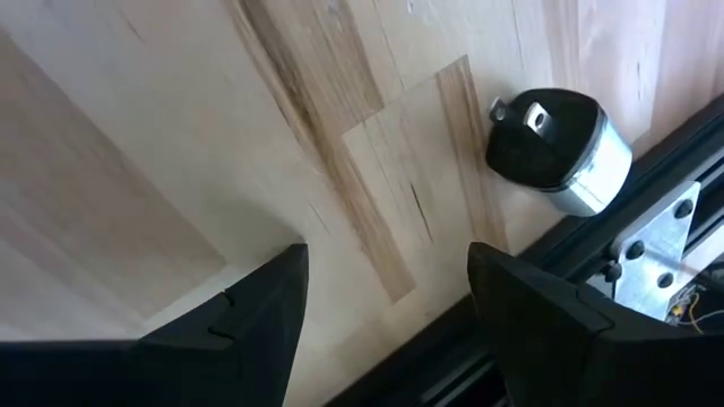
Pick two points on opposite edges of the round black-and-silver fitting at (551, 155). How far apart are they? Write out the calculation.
Actual span ≈ 2.9 cm
Opposite edges: (533, 188), (585, 95)
Span in pixels = √((585 − 533)² + (188 − 95)²) = 107 px
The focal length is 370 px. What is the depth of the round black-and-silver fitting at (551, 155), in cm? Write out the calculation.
Distance = focal length × actual span ÷ span in pixels = 370 × 2.9 ÷ 107 = 10.0 cm
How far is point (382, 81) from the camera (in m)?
0.095
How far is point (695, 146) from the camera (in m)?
0.167
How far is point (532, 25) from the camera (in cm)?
10.9
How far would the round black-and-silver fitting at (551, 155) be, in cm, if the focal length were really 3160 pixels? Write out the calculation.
Distance = focal length × actual span ÷ span in pixels = 3160 × 2.9 ÷ 107 = 85.6 cm
